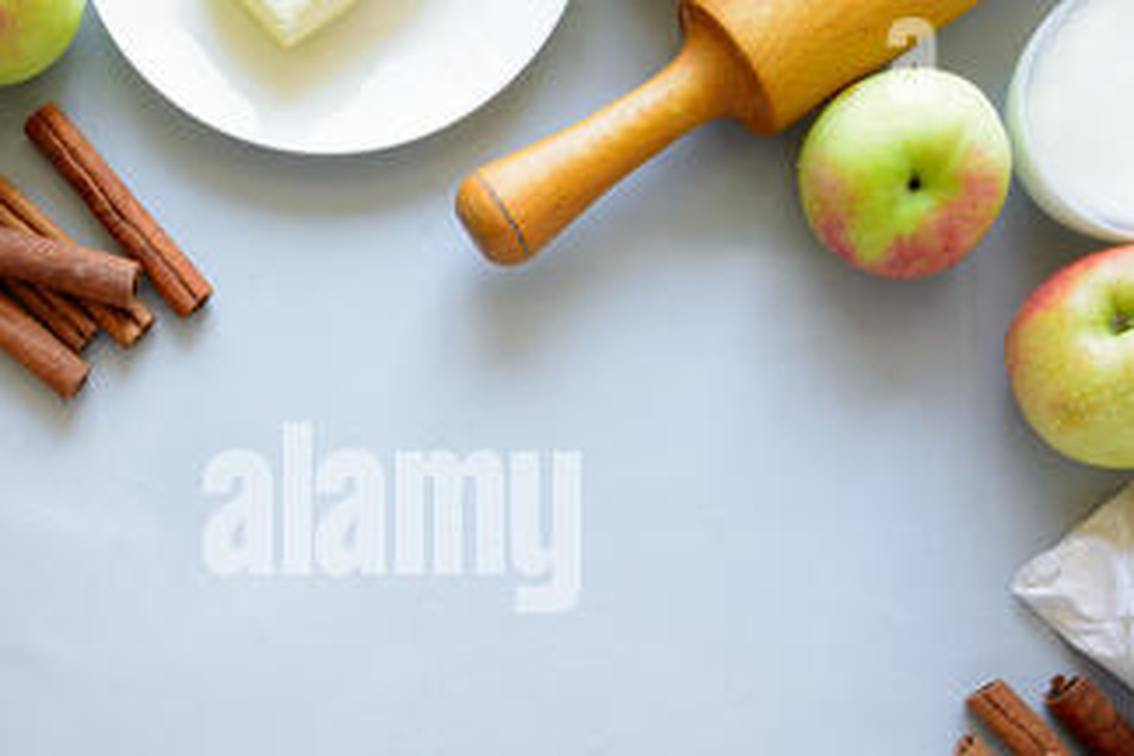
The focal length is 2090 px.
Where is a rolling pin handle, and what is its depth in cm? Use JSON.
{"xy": [600, 152], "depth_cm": 65.6}
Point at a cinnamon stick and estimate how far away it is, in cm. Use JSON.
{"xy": [12, 253], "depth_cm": 66.4}
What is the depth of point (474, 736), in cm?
68.1
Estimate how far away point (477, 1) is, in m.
0.674
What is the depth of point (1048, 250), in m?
0.683
